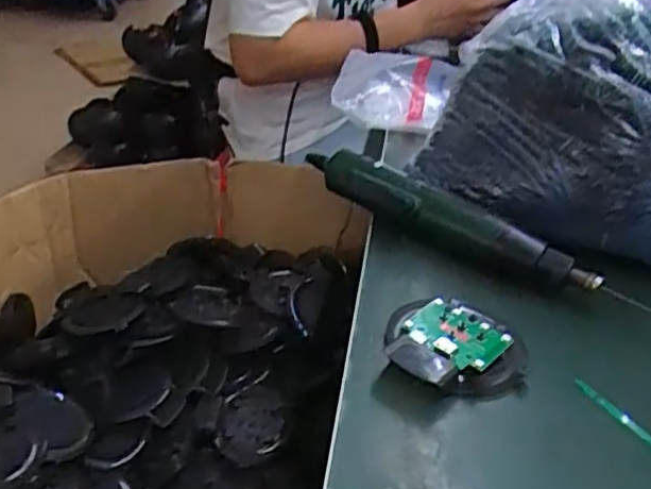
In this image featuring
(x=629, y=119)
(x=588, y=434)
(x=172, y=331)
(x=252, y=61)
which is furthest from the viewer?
(x=252, y=61)

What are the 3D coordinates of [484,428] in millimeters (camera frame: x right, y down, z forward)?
(92, 107, 402)

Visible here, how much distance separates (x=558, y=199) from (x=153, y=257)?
1.862 feet

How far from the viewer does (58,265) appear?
85.2 centimetres

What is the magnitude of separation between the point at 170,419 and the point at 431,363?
421 mm

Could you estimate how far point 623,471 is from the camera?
1.257 feet

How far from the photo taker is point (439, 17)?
1152 mm

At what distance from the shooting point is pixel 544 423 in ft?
1.335

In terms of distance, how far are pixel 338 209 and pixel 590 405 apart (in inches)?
23.10

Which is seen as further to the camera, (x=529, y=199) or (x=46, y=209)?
(x=46, y=209)

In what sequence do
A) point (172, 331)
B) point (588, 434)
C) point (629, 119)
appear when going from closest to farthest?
point (588, 434), point (629, 119), point (172, 331)

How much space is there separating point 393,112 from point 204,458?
446 mm

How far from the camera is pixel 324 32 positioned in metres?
1.112

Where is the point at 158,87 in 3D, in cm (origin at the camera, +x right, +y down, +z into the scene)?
(-45.6, -42.9, 189.5)

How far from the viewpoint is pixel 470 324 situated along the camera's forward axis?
454 mm

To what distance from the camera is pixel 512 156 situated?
545mm

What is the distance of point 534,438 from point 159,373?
18.66 inches

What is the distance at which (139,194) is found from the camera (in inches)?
34.60

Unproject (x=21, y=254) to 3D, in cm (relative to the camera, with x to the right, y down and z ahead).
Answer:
(-35.9, 1.2, 81.7)

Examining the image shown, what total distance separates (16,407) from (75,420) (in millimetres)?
60

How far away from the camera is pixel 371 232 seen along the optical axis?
57.3 cm

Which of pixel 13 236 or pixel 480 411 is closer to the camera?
pixel 480 411

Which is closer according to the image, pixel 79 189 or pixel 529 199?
pixel 529 199
